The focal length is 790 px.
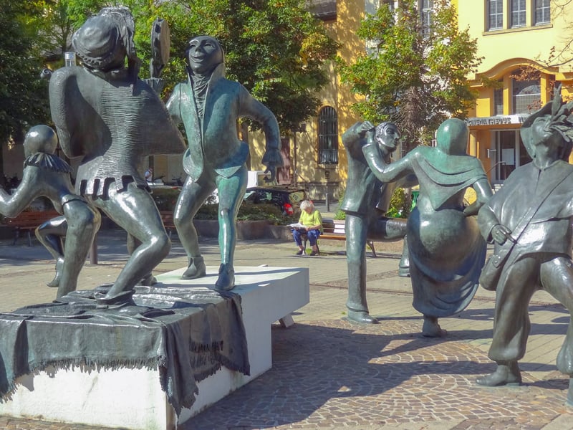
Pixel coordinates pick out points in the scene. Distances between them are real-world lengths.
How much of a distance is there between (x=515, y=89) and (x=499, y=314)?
76.7 feet

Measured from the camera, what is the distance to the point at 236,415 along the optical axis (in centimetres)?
489

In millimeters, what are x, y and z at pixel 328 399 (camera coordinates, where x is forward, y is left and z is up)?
(5164, -276, -1213)

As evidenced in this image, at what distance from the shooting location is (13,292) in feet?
33.6

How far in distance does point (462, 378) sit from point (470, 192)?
12590 millimetres

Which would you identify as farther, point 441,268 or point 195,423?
point 441,268

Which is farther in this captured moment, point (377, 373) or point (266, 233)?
point (266, 233)

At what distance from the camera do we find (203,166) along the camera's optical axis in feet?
20.6

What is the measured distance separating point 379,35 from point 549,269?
15.3m

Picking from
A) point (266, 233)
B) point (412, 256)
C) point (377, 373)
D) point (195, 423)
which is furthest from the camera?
point (266, 233)

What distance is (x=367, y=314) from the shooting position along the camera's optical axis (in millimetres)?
7664

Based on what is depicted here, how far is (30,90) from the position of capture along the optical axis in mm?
20266

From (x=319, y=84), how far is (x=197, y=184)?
18.2 metres

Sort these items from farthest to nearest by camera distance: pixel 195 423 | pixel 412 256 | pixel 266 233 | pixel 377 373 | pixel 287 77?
pixel 287 77 > pixel 266 233 > pixel 412 256 > pixel 377 373 > pixel 195 423

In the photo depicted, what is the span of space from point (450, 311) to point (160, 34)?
134 inches

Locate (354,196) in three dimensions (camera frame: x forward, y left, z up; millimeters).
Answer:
(7527, -656, 182)

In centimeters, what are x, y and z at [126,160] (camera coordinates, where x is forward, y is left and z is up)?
(504, 103, 35)

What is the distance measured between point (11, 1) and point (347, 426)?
18975mm

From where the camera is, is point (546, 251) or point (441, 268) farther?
point (441, 268)

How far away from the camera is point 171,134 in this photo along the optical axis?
5.19m

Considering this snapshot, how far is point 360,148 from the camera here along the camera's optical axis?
745cm

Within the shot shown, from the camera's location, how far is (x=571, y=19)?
82.8 ft

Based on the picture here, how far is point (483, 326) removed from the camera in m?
7.54
